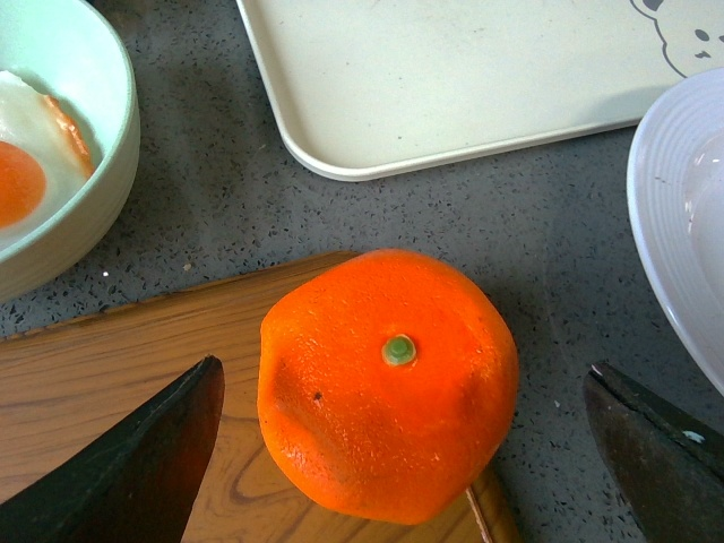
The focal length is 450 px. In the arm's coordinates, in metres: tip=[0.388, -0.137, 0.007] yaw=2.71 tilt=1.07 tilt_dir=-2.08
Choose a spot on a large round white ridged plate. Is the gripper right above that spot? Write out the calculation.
Large round white ridged plate: at (677, 147)
Going straight down, the gripper lands at: (400, 373)
Error right in the picture ≈ 0.136 m
Error up in the picture ≈ 0.120 m
Picture right, in the arm's axes = (cos(yaw), sin(yaw)) = (cos(2.71), sin(2.71)) = (-0.908, 0.418)
Picture up, in the arm's axes = (-sin(yaw), cos(yaw)) = (-0.418, -0.908)
Move = error right × picture right + error up × picture up = 0.136 × (-0.908, 0.418) + 0.120 × (-0.418, -0.908) = (-0.174, -0.052) m
New position = tip + move = (0.388, -0.137) + (-0.174, -0.052) = (0.214, -0.189) m
Length of the move = √((-0.174)² + (-0.052)²) = 0.182 m
Lined up (within 0.02 m)? 0.182 ≥ 0.02, so no
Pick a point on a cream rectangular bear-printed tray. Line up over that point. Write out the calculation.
Cream rectangular bear-printed tray: at (386, 87)
Going straight down, the gripper lands at: (400, 373)
Error right in the picture ≈ 0.011 m (measured parallel to the ground, though from here the point appears left of the landing spot)
Error up in the picture ≈ 0.170 m
Picture right, in the arm's axes = (cos(yaw), sin(yaw)) = (cos(2.71), sin(2.71)) = (-0.908, 0.418)
Picture up, in the arm's axes = (-sin(yaw), cos(yaw)) = (-0.418, -0.908)
Move = error right × picture right + error up × picture up = 0.011 × (-0.908, 0.418) + 0.170 × (-0.418, -0.908) = (-0.081, -0.150) m
New position = tip + move = (0.388, -0.137) + (-0.081, -0.150) = (0.307, -0.287) m
Length of the move = √((-0.081)² + (-0.150)²) = 0.170 m
Lined up already (within 0.02 m)? 0.170 ≥ 0.02, so no
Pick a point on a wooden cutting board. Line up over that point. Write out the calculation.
Wooden cutting board: at (74, 376)
Going straight down, the gripper lands at: (400, 373)
Error right in the picture ≈ -0.095 m
Error up in the picture ≈ 0.013 m
Picture right, in the arm's axes = (cos(yaw), sin(yaw)) = (cos(2.71), sin(2.71)) = (-0.908, 0.418)
Picture up, in the arm's axes = (-sin(yaw), cos(yaw)) = (-0.418, -0.908)
Move = error right × picture right + error up × picture up = -0.095 × (-0.908, 0.418) + 0.013 × (-0.418, -0.908) = (0.081, -0.052) m
New position = tip + move = (0.388, -0.137) + (0.081, -0.052) = (0.469, -0.189) m
Length of the move = √(0.081² + (-0.052)²) = 0.096 m
Lined up already (within 0.02 m)? 0.096 ≥ 0.02, so no
